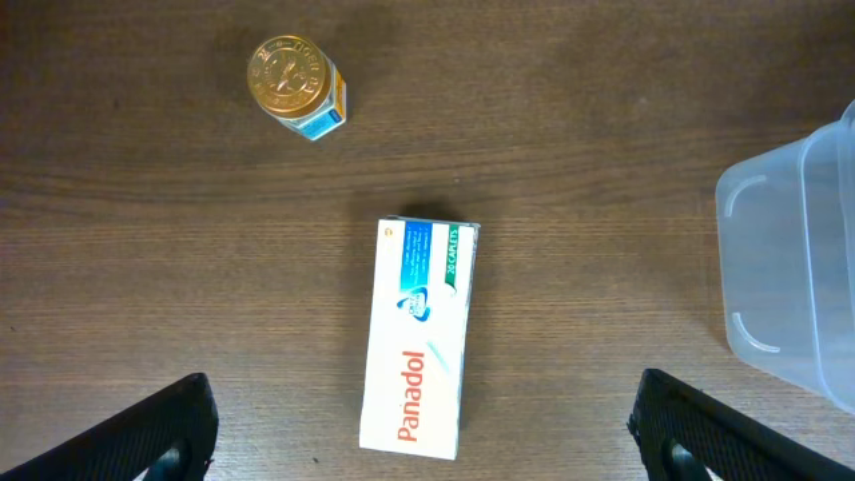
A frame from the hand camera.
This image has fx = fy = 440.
If the gripper's shell got scuffed by the gold lid, which side, right or left in the camera's view, would the scuff least likely be on?
a) left
b) right
-> b) right
If you cut the photo in half but wanted to keep the gold lid, which half would you throw away, right or left?
a) left
b) right
-> b) right
